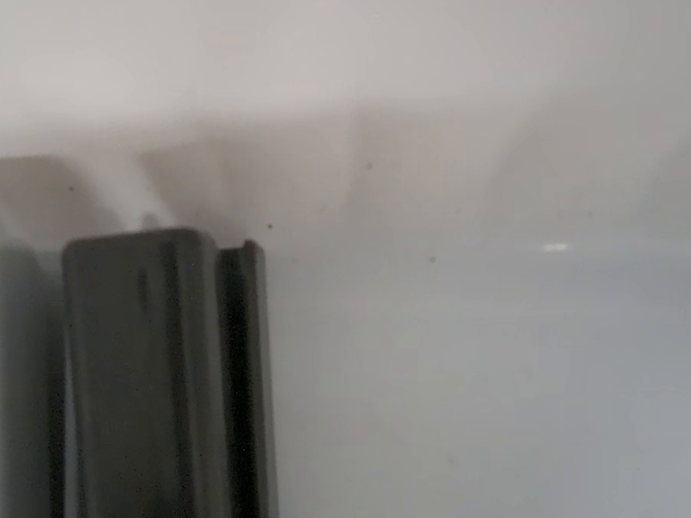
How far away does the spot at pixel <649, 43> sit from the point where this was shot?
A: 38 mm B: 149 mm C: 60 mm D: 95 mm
D
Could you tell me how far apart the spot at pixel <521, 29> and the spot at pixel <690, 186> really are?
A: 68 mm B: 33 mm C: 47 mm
B
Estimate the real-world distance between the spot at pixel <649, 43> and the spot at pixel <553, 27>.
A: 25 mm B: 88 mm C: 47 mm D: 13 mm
D
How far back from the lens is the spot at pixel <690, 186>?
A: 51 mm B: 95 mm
B
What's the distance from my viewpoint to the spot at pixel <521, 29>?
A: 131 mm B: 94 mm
B
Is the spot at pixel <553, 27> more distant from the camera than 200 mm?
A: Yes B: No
B
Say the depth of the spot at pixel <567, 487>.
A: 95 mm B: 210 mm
A
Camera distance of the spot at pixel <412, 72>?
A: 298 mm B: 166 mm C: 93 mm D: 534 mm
C
